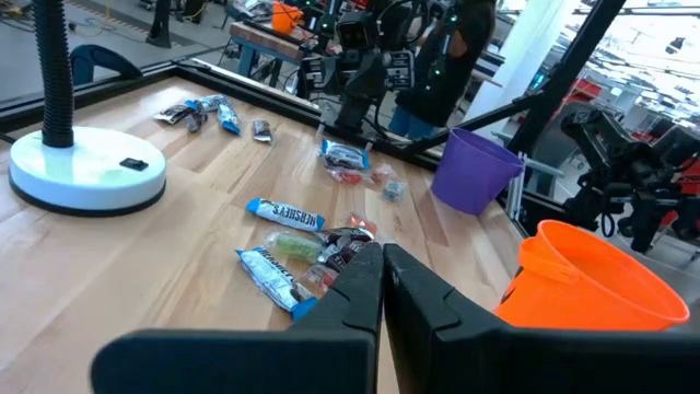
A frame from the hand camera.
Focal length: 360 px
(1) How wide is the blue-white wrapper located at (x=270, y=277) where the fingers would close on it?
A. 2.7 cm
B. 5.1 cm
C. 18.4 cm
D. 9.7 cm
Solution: A
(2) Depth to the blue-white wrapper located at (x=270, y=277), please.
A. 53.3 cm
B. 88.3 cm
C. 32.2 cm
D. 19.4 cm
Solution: C
